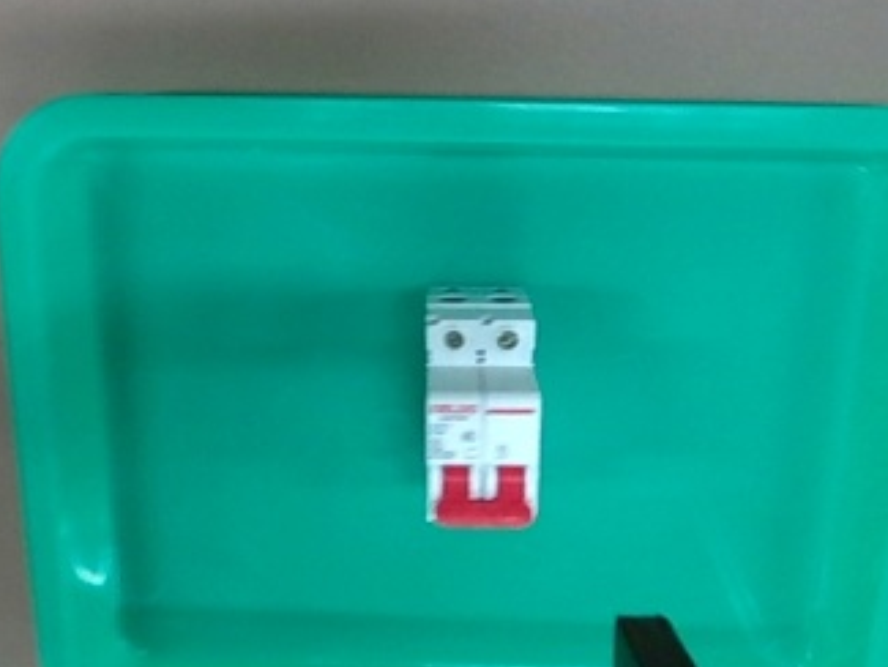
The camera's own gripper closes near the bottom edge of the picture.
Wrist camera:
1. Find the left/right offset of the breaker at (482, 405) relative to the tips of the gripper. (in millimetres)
For the fingers to line up with the breaker at (482, 405), the hand should shift 47 millimetres right.
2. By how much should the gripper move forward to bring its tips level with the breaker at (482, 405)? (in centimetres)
Ignoring sideways offset, the breaker at (482, 405) is ahead of the fingertips along the gripper's pointing direction by 16.7 centimetres.
